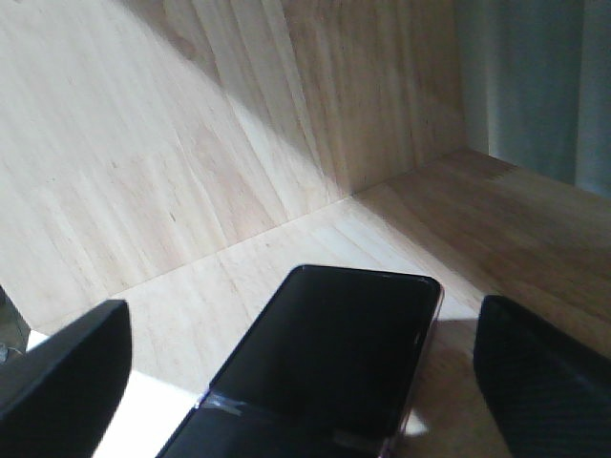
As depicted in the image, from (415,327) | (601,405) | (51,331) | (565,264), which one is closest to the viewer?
(601,405)

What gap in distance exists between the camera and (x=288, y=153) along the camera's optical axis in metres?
0.280

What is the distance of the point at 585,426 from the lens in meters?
0.080

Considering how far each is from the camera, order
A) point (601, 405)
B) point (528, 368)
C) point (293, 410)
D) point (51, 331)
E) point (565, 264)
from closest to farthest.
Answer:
point (601, 405) → point (528, 368) → point (293, 410) → point (565, 264) → point (51, 331)

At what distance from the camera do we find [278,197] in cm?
29.0

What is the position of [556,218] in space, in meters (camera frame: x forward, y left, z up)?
(0.245, -0.129, -0.002)

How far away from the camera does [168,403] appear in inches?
8.17

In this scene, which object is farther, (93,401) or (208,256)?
(208,256)

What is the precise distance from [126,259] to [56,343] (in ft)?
0.616

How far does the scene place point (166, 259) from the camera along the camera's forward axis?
0.914 feet

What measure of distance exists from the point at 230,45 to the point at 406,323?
16.2 cm

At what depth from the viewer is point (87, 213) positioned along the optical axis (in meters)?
0.250

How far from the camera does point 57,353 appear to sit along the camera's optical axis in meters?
0.087

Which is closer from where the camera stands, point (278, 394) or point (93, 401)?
point (93, 401)

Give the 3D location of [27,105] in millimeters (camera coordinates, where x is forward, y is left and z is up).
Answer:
(221, 129, 51)

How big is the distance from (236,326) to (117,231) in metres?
0.085

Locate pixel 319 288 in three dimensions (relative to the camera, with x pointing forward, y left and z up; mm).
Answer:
(231, -7, -36)

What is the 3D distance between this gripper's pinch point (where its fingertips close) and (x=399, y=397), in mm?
69

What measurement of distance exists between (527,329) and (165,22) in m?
0.208

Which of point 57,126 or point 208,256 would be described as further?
point 208,256

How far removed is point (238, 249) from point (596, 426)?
0.231 meters

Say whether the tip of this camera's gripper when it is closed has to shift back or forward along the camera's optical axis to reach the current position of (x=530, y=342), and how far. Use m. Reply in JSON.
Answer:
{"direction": "back", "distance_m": 0.023}

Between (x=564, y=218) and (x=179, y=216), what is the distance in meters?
0.206

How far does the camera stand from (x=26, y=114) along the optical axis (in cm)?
22.2

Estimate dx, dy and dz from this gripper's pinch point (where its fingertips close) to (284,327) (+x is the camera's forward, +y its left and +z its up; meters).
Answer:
(0.092, 0.009, -0.021)

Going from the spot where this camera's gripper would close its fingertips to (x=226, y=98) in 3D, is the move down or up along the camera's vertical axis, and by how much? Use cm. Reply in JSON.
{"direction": "up", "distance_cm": 9.2}

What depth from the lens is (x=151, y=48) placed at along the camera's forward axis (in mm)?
231
